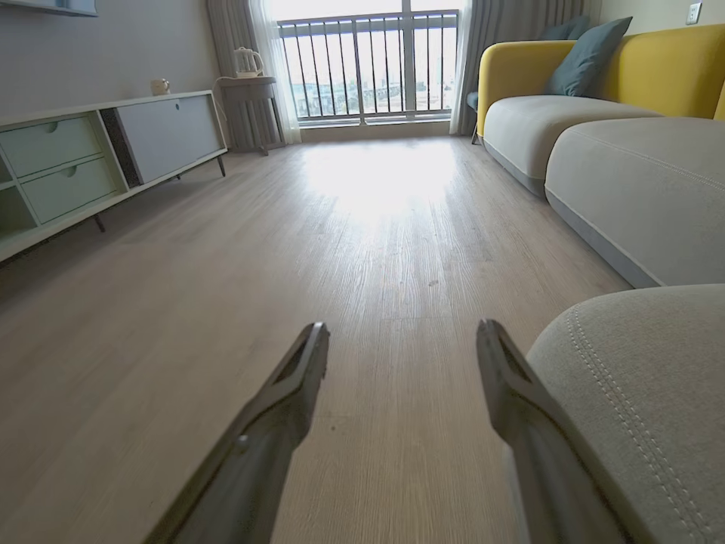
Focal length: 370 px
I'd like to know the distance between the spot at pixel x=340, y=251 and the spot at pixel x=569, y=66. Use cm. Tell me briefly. Straight line: 177.8 centimeters.
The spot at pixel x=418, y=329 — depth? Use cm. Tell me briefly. I'd estimate 87.4 centimeters.
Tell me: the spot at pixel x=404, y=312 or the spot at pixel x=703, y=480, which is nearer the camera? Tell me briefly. The spot at pixel x=703, y=480 is nearer the lens.
